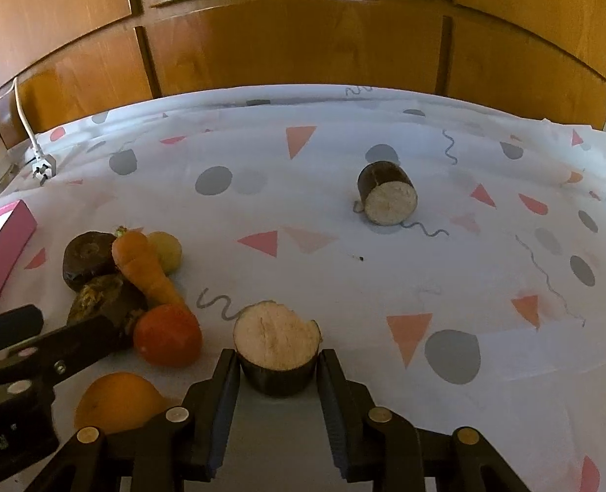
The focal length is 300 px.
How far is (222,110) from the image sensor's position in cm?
32.6

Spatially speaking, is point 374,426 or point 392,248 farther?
point 392,248

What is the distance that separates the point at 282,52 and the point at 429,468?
398mm

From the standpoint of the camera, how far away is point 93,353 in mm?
91

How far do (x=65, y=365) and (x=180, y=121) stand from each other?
31.0cm

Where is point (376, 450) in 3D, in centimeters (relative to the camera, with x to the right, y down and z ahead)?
(2.0, 5.1, 6.2)

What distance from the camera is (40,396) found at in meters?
0.045

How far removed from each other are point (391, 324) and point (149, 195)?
0.655 ft

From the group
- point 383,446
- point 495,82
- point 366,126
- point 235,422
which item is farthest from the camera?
point 495,82

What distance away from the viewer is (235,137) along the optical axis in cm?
23.5

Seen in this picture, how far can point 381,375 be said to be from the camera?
11.8 centimetres

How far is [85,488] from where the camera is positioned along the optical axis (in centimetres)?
3.5

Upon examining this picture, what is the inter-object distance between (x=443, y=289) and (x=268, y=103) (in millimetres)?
301

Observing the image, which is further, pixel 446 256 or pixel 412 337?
pixel 446 256

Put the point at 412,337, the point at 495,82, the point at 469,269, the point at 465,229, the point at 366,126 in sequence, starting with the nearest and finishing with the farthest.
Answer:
the point at 412,337 → the point at 469,269 → the point at 465,229 → the point at 366,126 → the point at 495,82

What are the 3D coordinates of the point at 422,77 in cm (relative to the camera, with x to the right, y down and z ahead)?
(16.0, -22.3, 32.9)

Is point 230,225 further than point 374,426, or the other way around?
point 230,225

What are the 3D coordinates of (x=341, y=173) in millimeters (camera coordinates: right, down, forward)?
(30, -56, 229)

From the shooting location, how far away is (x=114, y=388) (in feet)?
0.270

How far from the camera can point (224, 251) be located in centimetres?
17.3

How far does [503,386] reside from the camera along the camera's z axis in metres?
0.109

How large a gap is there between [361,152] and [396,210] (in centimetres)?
8.2

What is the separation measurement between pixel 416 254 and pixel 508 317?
67mm
